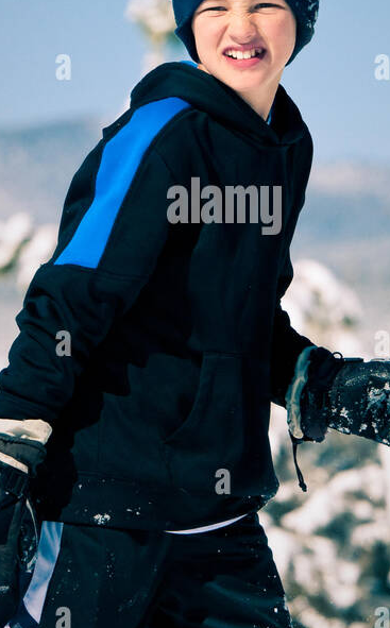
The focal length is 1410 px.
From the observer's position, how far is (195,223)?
214 centimetres

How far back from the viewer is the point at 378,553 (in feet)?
22.5

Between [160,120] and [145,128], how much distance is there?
0.09ft

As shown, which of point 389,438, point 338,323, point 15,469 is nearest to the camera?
point 15,469

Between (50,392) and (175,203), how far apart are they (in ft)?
1.14

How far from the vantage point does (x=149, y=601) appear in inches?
83.8

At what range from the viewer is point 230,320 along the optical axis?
2183mm

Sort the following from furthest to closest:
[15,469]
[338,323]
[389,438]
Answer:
[338,323], [389,438], [15,469]

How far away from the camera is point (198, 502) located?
2129 millimetres

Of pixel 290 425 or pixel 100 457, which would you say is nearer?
pixel 100 457

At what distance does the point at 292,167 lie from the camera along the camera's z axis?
2.40m

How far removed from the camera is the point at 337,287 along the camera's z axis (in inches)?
266

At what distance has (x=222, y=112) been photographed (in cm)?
218

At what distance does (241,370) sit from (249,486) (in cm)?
18

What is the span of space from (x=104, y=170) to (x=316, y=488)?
4.86 metres

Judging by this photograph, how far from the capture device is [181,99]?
2.18 meters

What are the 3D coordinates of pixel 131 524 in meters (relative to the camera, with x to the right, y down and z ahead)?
(-0.09, 0.31, 2.08)

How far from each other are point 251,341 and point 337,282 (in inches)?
181

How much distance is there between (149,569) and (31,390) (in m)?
0.35

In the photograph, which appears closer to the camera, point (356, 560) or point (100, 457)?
point (100, 457)

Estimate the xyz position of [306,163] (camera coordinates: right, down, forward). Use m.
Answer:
(0.19, -0.26, 2.43)

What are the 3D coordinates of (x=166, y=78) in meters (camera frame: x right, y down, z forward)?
(-0.05, -0.37, 2.22)

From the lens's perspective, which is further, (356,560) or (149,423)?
(356,560)
